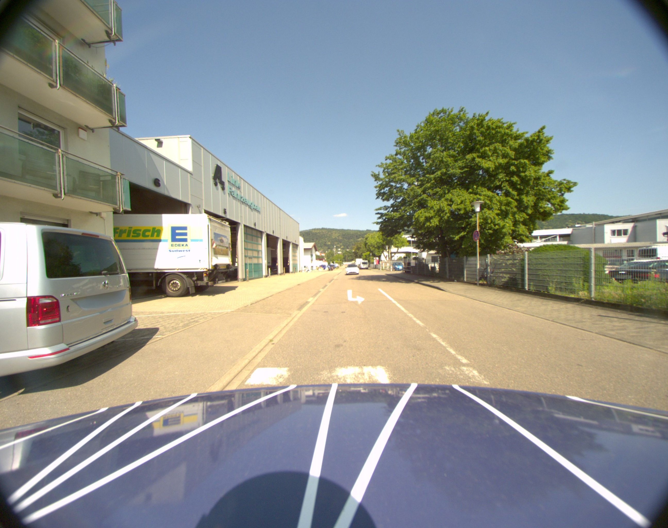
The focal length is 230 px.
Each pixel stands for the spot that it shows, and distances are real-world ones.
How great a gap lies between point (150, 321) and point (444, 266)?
18.3m

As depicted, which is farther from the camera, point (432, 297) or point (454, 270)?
point (454, 270)

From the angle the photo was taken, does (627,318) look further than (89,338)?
Yes

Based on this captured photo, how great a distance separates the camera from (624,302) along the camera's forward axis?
626cm

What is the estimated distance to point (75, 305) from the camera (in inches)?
114

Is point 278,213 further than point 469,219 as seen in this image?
Yes

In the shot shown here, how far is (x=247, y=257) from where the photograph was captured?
2062cm

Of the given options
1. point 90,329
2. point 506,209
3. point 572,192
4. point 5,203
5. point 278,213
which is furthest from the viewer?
point 278,213

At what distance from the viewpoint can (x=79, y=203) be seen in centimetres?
628

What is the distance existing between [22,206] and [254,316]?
650 centimetres

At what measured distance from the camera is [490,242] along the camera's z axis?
46.0ft

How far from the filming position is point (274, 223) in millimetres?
27272

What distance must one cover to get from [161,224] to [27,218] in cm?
390

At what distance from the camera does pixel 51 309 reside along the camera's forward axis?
2.61 meters

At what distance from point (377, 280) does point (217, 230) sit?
1444cm

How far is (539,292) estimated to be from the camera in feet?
29.9

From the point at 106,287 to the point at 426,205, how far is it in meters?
15.3

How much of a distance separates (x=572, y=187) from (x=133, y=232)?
23.0 metres

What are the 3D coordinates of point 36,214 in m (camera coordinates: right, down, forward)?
(-8.07, -1.40, 6.33)

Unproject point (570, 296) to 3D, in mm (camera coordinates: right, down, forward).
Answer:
(8492, 1091, 8457)

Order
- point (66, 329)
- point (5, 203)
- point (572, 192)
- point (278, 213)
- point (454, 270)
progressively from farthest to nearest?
point (278, 213) → point (454, 270) → point (572, 192) → point (5, 203) → point (66, 329)

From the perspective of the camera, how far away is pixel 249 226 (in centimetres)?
2053

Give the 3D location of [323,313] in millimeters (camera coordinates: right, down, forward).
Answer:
(-416, 1594, 7964)
